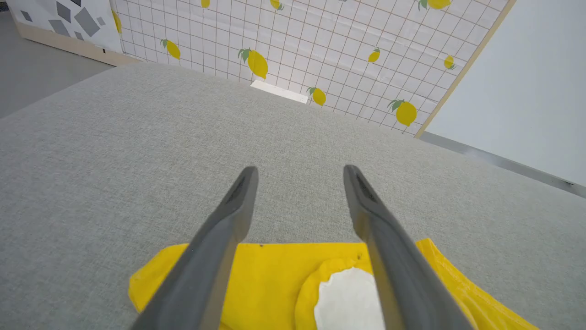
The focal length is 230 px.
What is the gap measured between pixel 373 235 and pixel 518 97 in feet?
4.204

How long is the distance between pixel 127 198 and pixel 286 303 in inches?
5.52

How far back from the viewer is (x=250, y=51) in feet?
2.651

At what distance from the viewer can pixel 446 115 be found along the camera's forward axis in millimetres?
1014

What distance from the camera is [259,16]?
731 millimetres

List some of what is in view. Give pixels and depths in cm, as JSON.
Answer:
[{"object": "garment", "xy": [274, 275], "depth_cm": 14.5}]

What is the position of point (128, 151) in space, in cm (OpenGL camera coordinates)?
(-15.1, 0.5, -20.2)

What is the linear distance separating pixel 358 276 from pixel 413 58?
788 millimetres

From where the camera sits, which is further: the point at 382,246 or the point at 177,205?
the point at 177,205

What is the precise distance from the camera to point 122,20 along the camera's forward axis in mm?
819

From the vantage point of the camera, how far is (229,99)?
1.039 feet

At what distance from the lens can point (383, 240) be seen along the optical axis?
0.220ft

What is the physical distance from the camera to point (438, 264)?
6.94 inches

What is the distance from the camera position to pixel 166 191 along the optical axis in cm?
17.9

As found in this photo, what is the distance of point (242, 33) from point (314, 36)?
25.2cm

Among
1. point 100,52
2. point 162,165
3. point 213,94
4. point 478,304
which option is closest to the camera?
point 478,304

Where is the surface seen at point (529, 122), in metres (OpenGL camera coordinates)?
(1.067, 0.156, -0.958)

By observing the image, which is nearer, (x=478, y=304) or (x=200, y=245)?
(x=200, y=245)
